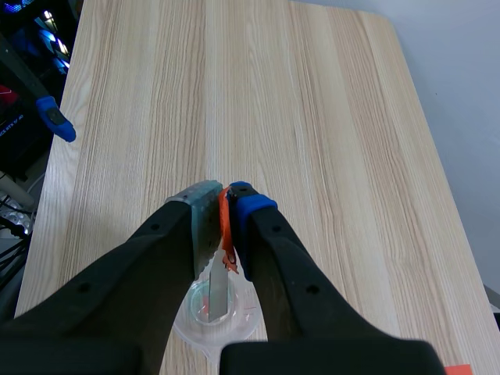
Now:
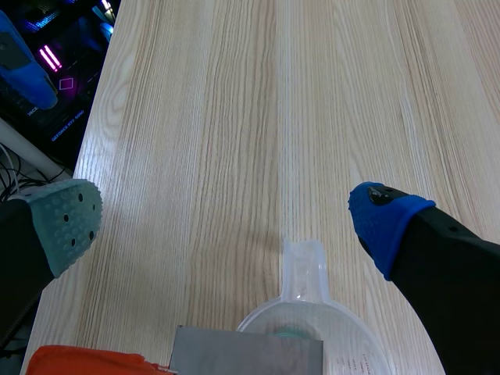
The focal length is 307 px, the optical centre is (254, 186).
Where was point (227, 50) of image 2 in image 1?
[167, 80]
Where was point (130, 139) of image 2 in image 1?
[90, 149]
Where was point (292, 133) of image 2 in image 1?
[216, 146]
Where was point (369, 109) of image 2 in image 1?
[272, 128]
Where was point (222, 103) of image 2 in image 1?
[163, 122]
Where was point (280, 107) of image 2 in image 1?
[207, 126]
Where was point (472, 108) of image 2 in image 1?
[342, 128]
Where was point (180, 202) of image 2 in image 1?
[132, 196]
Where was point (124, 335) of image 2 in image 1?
hidden
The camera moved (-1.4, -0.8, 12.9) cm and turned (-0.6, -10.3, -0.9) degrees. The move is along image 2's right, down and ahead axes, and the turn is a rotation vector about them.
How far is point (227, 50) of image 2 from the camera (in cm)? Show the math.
In image 1: (167, 80)
Lens distortion: small
With the camera's turn undone = (167, 80) rotated by (0.6, 10.3, 0.9) degrees = (226, 79)
Shift in y = 79 - 50 = 29 px
Pixels from centre = 79 - 186 = -107 px
Depth = (focal length × move down - pixels from centre × move ahead) / shift = (307 × (-0.8) - (-107) × 12.9) / 29 = (-245.6 - (-1380.3)) / 29 = 1134.7 / 29 = 39.1 cm
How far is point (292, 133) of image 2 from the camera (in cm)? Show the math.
In image 1: (216, 146)
Lens distortion: small
With the camera's turn undone = (216, 146) rotated by (0.6, 10.3, 0.9) degrees = (272, 143)
Shift in x = 272 - 292 = -20 px
Pixels from centre = 272 - 254 = 18 px
Depth = (focal length × move right - pixels from centre × move ahead) / shift = (307 × (-1.4) - 18 × 12.9) / (-20) = (-429.8 - 232.2) / (-20) = -662 / (-20) = 33.1 cm
